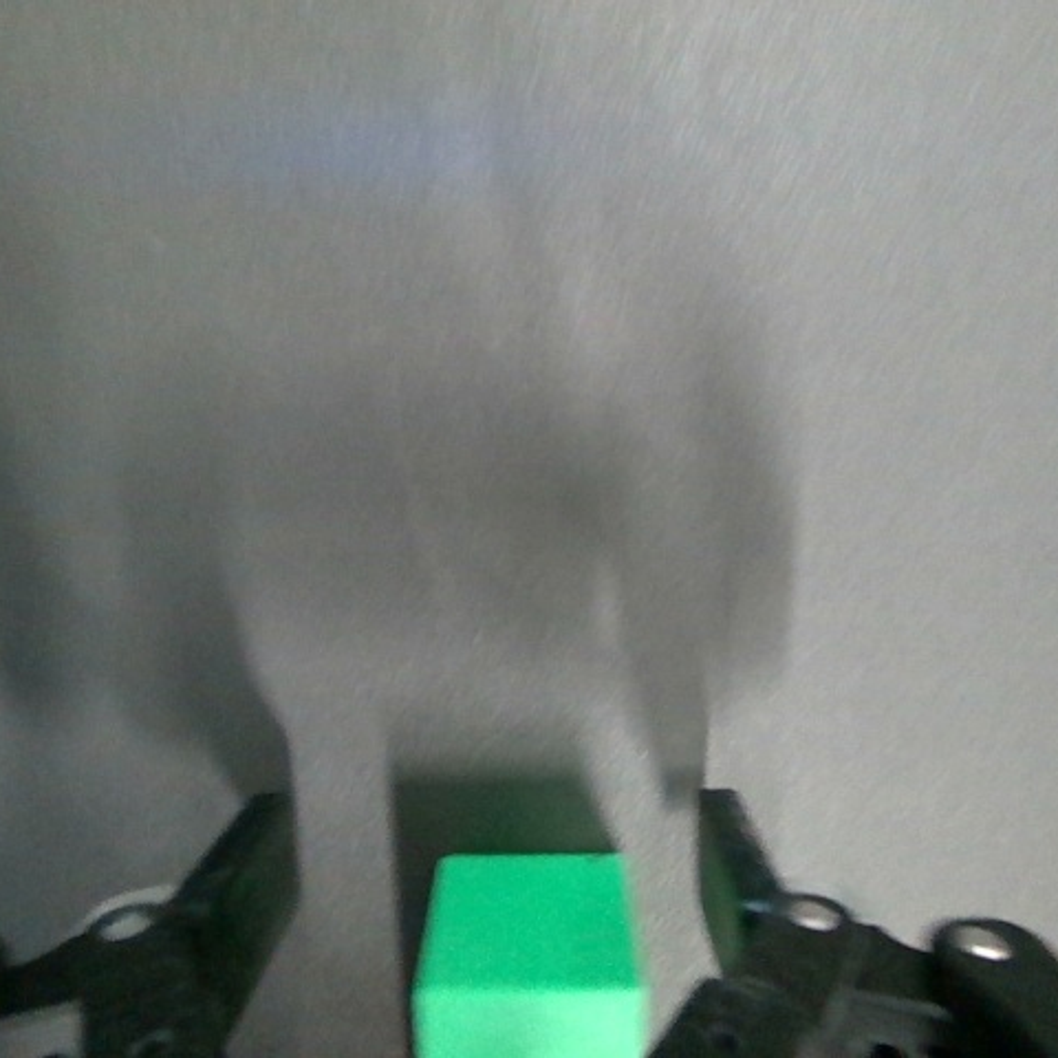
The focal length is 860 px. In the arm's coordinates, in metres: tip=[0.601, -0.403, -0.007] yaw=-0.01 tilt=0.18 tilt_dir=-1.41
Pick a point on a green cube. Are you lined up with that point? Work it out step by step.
Green cube: at (527, 975)
Where the gripper would land: (497, 861)
Offset right in the image: about 0.006 m
Offset up in the image: about 0.002 m
Image right, in the arm's axes = (cos(yaw), sin(yaw)) = (cos(-0.01), sin(-0.01)) = (1.000, -0.010)
Image up, in the arm's axes = (-sin(yaw), cos(yaw)) = (0.010, 1.000)
Move = offset right * image right + offset up * image up = 0.006 * (1.000, -0.010) + 0.002 * (0.010, 1.000) = (0.006, 0.002) m
New position = tip + move = (0.601, -0.403) + (0.006, 0.002) = (0.607, -0.401) m
Distance to move = sqrt(0.006^2 + 0.002^2) = 0.006 m
Lined up (within 0.02 m)? 0.006 < 0.02, so yes
